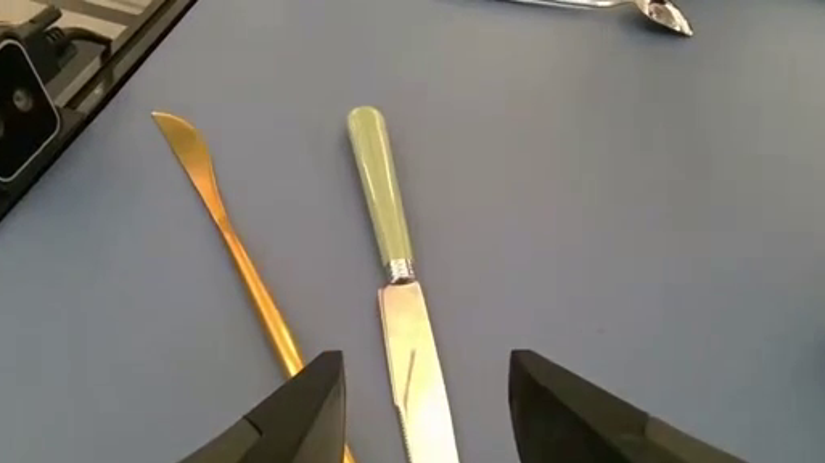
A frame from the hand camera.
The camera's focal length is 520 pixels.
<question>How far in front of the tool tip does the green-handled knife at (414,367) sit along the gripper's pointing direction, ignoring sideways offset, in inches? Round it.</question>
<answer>3 in</answer>
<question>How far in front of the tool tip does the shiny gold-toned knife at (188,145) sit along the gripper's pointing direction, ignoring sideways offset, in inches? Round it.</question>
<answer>7 in</answer>
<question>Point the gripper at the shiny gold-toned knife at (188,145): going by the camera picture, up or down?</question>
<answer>Up</answer>
